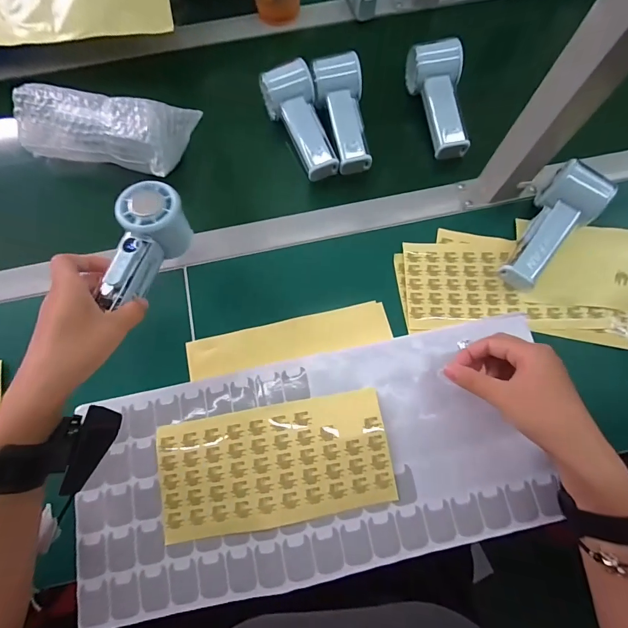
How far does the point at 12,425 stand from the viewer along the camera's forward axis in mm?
253

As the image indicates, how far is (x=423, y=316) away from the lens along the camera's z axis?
40.2 centimetres

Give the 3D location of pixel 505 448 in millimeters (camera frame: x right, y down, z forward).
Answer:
(184, 129, 344)

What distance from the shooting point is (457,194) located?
45.1 centimetres

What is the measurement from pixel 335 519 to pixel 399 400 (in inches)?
4.99

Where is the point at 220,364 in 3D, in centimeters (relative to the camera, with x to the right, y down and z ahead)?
(-10.2, 5.5, 38.9)

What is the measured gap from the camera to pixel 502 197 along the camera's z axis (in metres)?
0.425

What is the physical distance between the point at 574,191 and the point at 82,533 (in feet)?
1.962

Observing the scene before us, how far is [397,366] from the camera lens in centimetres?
37.2

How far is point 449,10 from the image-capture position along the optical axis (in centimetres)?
56.3

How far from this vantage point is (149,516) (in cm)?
33.6

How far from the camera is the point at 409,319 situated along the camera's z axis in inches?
15.78

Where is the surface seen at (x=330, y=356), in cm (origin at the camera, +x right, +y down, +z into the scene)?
(1.7, 4.5, 37.4)

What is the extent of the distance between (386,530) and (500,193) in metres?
0.385

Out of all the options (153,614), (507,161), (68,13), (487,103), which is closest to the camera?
(153,614)

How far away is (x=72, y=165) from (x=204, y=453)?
426mm

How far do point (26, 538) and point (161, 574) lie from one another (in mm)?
115

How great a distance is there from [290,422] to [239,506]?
0.086 metres

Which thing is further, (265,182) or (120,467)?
(265,182)

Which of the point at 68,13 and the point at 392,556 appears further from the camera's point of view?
the point at 68,13

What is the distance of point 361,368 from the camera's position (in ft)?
1.227

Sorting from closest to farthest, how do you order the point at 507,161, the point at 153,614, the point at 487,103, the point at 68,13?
the point at 153,614 → the point at 507,161 → the point at 68,13 → the point at 487,103

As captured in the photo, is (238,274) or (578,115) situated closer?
(578,115)
